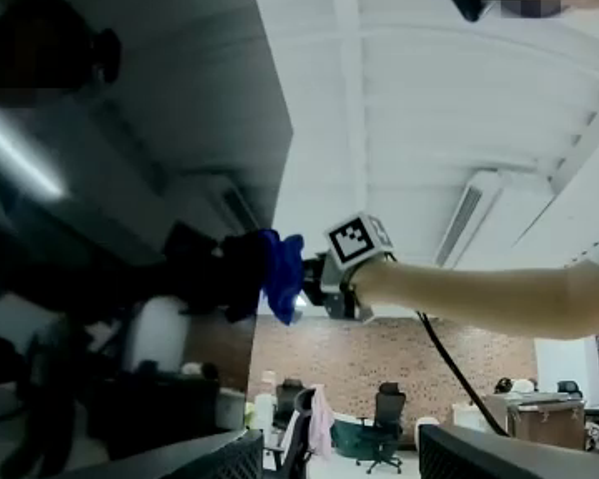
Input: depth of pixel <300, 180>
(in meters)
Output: Relative to the camera, pixel <300, 180> sits at a depth of 2.301 meters.
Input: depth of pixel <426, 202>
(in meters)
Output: Seen from the camera, pixel <426, 202> lies at a depth of 2.137 meters.
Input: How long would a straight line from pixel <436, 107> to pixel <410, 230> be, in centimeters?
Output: As the crow flies, pixel <436, 107> to pixel <410, 230> is 137.1 centimeters.
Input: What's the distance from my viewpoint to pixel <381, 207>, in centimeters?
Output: Looking through the camera, pixel <381, 207> is about 235.0 centimeters away.
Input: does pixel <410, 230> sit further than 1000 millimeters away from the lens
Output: yes
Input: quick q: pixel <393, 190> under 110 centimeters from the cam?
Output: no
